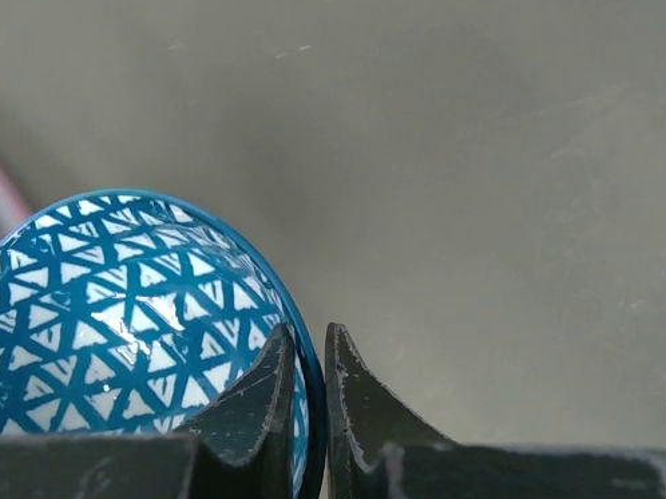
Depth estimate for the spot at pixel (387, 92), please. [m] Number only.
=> 0.240
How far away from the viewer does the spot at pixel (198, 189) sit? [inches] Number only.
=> 10.4
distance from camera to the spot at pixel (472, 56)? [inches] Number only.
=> 9.1
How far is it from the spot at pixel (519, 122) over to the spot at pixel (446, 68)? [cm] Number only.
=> 4.0
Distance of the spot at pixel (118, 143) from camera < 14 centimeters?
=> Nope.
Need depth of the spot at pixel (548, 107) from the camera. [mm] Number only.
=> 227
